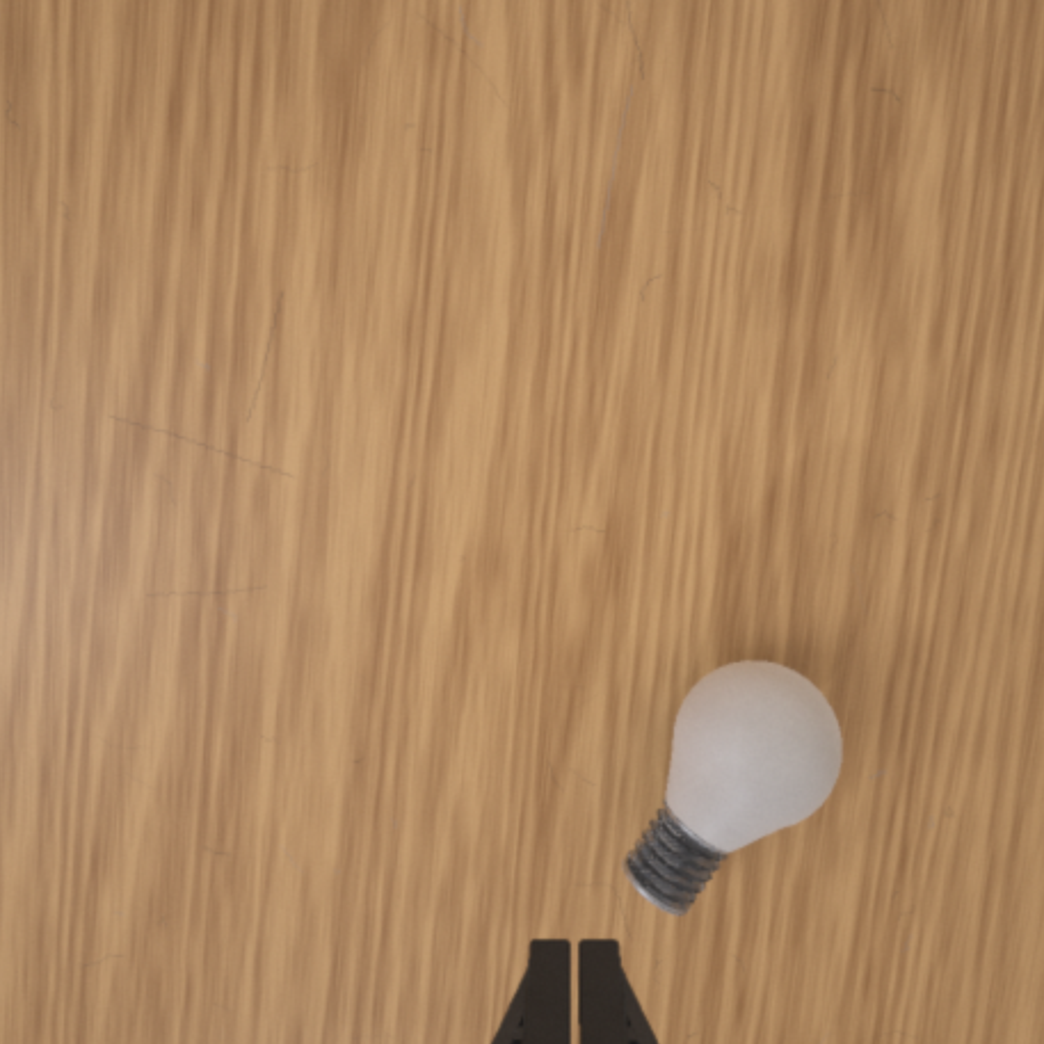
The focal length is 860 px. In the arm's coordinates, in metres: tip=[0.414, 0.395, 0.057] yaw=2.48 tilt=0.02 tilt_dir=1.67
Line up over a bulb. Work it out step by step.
Bulb: at (734, 775)
Where the gripper would land: (569, 794)
Gap right in the picture ≈ 0.031 m
Gap up in the picture ≈ 0.018 m
Picture right, in the arm's axes = (cos(yaw), sin(yaw)) = (cos(2.48), sin(2.48)) = (-0.789, 0.614)
Picture up, in the arm's axes = (-sin(yaw), cos(yaw)) = (-0.614, -0.789)
Move = gap right × picture right + gap up × picture up = 0.031 × (-0.789, 0.614) + 0.018 × (-0.614, -0.789) = (-0.036, 0.005) m
Target = tip + move = (0.414, 0.395) + (-0.036, 0.005) = (0.378, 0.400) m
Distance to move = √((-0.036)² + 0.005²) = 0.036 m
Lined up before the move (within 0.02 m)? 0.036 ≥ 0.02, so no
